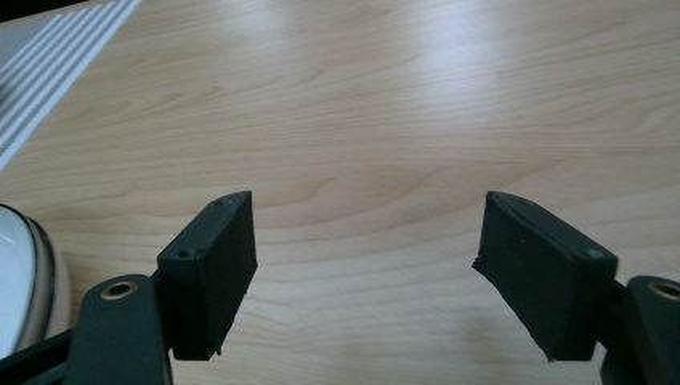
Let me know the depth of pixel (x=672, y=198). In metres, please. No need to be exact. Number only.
0.14
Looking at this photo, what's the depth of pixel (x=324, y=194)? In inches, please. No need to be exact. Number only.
7
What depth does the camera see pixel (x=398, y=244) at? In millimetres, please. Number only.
154
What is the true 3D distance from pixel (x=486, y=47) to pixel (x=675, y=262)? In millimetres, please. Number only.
148
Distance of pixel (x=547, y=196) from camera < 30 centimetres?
Yes
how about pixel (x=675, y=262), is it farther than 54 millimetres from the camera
Yes
